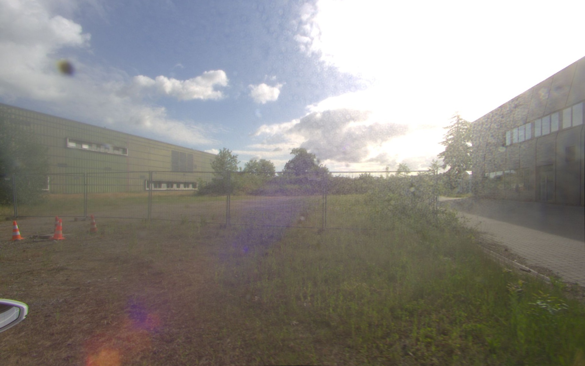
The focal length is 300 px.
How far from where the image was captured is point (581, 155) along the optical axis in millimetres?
20811

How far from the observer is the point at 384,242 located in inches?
321

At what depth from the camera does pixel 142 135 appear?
178 feet

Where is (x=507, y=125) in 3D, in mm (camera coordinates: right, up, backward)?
(22440, 6303, -31320)

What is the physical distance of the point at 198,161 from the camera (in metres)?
73.4

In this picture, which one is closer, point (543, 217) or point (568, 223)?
point (568, 223)

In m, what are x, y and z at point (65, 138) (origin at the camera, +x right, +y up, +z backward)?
(-30.49, 6.40, -40.02)

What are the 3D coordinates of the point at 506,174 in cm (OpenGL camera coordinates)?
(2302, 151, -3217)

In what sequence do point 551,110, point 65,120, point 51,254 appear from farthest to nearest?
point 65,120
point 551,110
point 51,254

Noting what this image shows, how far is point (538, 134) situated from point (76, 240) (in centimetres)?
3427

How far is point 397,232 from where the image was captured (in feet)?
27.8

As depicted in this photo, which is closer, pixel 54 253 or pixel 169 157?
pixel 54 253

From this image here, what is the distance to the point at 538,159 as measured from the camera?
25809 mm

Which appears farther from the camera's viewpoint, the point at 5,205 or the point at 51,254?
the point at 5,205

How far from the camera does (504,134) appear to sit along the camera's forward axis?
32203mm

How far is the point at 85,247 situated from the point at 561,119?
31.1 meters

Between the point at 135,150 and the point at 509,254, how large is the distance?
187ft

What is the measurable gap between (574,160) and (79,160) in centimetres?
5444

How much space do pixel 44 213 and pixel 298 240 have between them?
14.6 meters

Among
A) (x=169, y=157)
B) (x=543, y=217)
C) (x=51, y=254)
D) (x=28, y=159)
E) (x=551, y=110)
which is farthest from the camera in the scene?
(x=169, y=157)

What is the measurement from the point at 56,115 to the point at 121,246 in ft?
140

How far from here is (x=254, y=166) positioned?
75.1 metres

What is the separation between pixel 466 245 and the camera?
6601 millimetres
